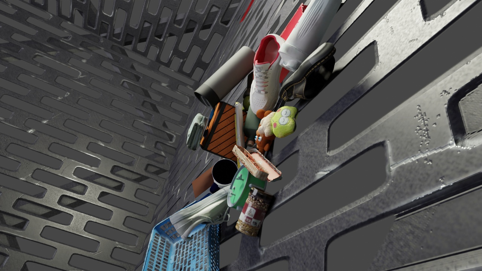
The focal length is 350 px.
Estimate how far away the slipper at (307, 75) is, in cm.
81.3
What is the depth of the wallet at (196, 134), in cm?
115.6
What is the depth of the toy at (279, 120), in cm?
89.2
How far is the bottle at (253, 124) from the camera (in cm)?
105.9
